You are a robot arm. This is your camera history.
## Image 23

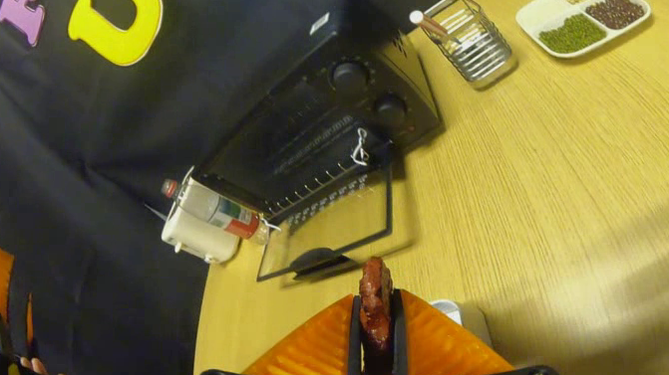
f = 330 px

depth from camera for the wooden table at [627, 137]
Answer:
0.174 m
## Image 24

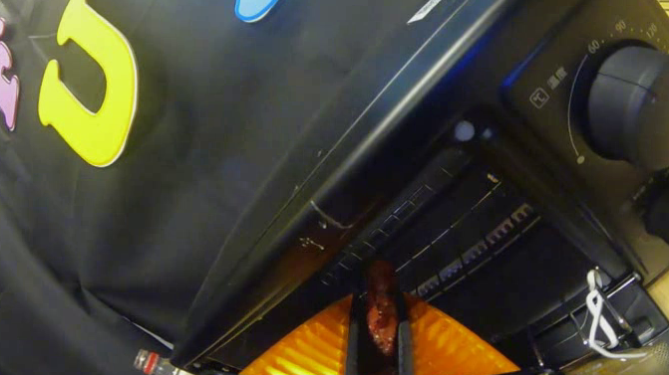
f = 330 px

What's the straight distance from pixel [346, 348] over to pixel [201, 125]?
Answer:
0.451 m
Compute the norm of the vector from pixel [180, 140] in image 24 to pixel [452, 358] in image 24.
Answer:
0.506 m
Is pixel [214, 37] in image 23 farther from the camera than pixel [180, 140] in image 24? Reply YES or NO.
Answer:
YES
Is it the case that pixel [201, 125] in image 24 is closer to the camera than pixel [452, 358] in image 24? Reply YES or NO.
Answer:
NO
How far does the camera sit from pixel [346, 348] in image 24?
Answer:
0.097 m
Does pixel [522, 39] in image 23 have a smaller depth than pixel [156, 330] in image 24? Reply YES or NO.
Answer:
YES
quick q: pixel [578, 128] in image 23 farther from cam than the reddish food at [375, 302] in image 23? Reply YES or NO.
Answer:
YES
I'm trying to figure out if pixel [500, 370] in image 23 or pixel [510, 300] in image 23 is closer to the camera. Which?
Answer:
pixel [500, 370] in image 23
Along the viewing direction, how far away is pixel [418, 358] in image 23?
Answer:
0.086 m
